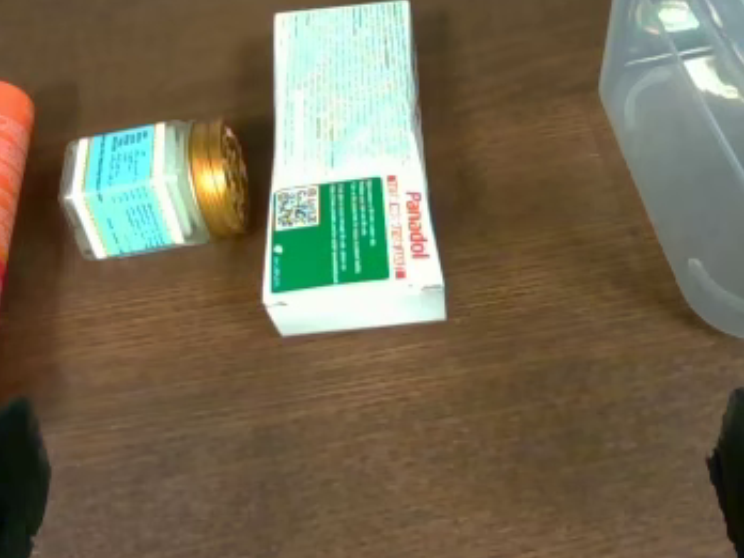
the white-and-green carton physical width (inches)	1.8
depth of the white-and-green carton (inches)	7.8
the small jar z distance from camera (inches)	8.4
